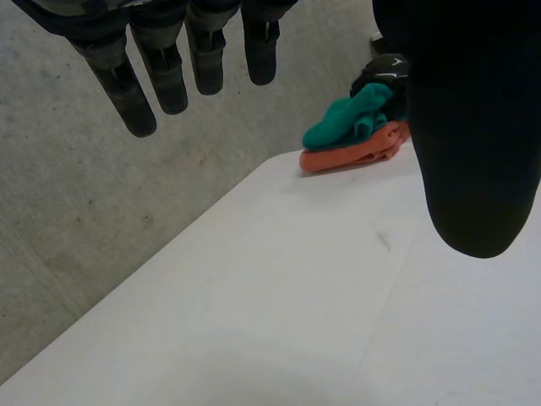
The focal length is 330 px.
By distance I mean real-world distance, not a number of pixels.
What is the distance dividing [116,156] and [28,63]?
21.0cm

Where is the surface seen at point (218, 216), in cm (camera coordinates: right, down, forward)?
(-12.0, 2.5, 75.9)

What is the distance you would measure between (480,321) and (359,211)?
0.820 feet

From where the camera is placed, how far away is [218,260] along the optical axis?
1.847 feet

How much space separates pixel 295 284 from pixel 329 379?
145 millimetres

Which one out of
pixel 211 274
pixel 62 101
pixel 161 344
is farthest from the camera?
pixel 62 101

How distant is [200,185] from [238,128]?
0.705ft

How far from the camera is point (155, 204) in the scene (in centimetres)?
74.1

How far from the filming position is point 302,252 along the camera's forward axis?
0.477m

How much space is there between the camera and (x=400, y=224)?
1.428 ft

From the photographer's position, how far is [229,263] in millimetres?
540

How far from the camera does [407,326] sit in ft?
0.984

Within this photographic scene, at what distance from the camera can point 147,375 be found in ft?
1.273

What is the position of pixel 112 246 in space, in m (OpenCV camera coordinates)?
(-0.322, 0.082, 0.668)

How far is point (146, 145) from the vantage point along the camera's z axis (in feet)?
2.411

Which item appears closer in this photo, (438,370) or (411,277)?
(438,370)

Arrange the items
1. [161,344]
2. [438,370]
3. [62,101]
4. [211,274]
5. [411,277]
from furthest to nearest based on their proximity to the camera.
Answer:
1. [62,101]
2. [211,274]
3. [161,344]
4. [411,277]
5. [438,370]

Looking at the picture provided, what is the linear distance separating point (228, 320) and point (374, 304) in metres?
0.178

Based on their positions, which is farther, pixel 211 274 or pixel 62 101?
pixel 62 101

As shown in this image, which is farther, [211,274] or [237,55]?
[237,55]

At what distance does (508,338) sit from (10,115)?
0.739 meters

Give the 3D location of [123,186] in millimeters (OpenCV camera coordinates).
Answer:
(-308, -40, 692)

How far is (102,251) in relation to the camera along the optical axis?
2.146ft
